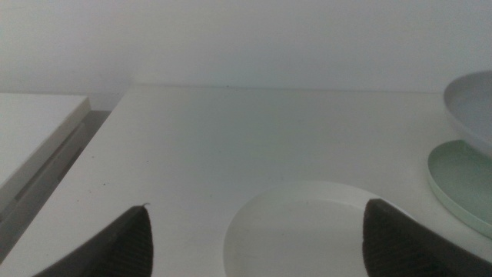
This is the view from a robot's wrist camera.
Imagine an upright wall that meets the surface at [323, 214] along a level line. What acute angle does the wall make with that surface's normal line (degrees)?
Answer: 1 deg
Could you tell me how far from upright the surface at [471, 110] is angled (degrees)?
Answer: 69 deg
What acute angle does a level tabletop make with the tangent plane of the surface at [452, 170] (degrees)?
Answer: 0 deg
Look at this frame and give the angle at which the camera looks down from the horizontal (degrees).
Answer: 32 deg
